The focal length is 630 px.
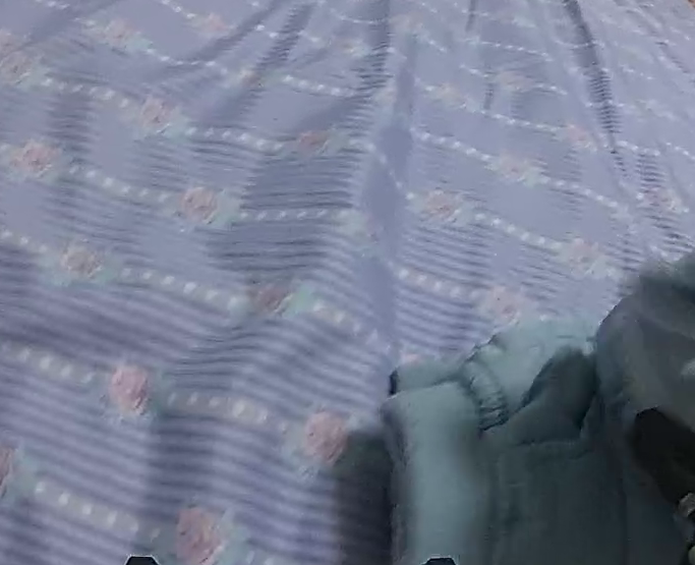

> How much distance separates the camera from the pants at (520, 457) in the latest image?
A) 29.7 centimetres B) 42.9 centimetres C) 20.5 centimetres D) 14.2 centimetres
C)
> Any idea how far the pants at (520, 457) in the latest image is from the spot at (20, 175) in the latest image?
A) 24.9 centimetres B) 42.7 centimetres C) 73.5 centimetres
A)
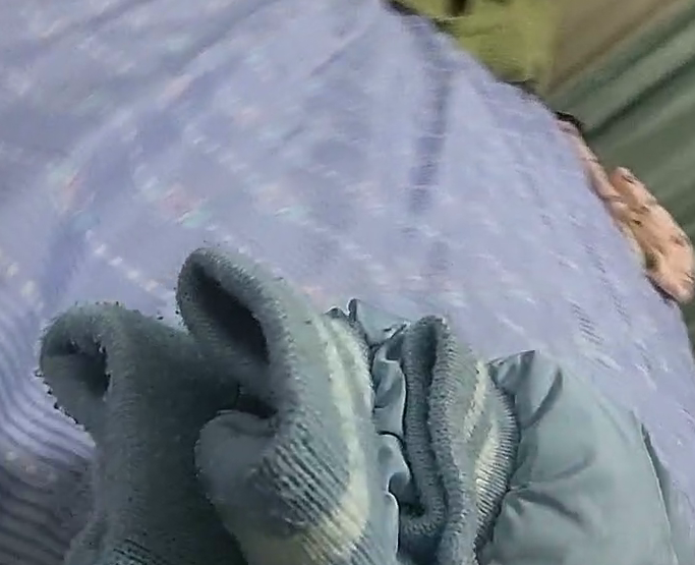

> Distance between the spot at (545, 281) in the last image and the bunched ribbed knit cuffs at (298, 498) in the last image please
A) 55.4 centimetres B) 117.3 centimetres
A)
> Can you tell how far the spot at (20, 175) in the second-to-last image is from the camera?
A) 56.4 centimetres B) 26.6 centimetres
B)
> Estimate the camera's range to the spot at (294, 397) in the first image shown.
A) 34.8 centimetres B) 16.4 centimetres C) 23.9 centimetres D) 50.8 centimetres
C)
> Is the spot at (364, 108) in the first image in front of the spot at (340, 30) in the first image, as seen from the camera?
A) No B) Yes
B)
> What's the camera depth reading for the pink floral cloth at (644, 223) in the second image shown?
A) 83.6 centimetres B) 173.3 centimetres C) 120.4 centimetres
C)
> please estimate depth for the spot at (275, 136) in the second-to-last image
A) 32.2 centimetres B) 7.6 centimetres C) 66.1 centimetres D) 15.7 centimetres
A)
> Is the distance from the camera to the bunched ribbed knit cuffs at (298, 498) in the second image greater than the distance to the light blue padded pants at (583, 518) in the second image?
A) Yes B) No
B)
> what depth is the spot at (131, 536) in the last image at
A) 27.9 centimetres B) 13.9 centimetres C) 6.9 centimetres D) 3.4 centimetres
C)
